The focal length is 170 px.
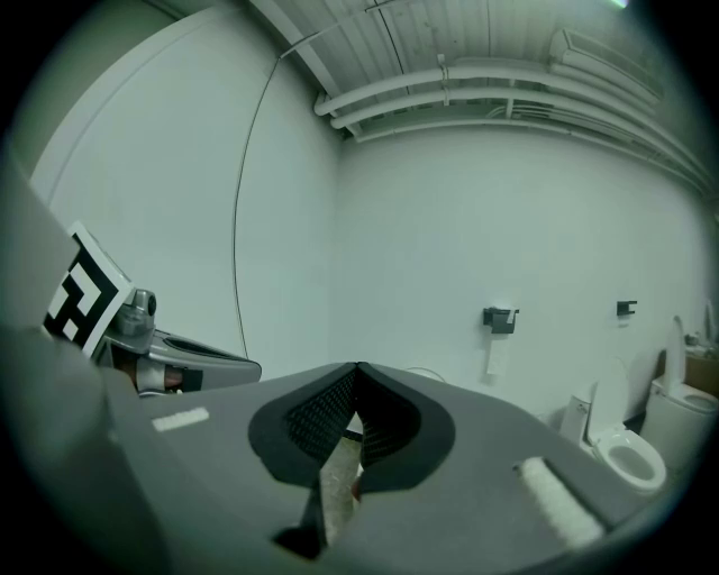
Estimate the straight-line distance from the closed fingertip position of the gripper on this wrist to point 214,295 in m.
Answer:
0.751

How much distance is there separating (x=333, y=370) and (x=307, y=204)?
3.916ft

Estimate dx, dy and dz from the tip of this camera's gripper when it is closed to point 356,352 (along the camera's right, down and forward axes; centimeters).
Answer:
(-1.5, 44.4, 107.5)

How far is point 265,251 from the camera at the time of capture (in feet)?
2.639

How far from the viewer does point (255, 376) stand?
0.129 m

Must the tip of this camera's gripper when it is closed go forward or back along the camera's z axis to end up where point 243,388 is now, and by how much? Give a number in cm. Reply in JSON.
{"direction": "back", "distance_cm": 4.3}

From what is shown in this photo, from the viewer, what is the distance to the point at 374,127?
4.152ft

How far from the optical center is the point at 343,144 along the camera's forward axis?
147.3cm

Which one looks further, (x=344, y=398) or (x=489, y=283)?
(x=489, y=283)

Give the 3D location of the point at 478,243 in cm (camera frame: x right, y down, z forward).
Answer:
(73.2, -25.1, 91.3)

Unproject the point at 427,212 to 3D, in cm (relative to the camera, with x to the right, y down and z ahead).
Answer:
(46.3, -48.6, 106.8)

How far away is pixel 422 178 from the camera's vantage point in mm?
1099

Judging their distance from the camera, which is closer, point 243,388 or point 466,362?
point 243,388

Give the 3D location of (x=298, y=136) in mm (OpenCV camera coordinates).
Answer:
(-433, -1039, 935)

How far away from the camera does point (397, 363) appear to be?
1.050m

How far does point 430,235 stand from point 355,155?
3.561ft

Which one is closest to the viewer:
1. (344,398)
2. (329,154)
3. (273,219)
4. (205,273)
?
(344,398)

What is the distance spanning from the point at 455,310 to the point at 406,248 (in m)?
0.507

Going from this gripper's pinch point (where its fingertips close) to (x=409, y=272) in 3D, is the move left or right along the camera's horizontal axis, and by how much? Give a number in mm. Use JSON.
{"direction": "right", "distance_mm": 333}

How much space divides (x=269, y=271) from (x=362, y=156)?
132.2cm

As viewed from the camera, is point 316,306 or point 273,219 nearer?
point 273,219

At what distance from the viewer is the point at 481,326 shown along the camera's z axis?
862mm

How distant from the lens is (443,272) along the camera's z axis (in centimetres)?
99.3

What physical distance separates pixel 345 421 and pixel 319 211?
1.308 metres

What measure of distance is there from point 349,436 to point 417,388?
1.574m

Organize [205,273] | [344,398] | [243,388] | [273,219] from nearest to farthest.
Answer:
1. [243,388]
2. [344,398]
3. [205,273]
4. [273,219]

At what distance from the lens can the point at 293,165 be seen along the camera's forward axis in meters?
0.935
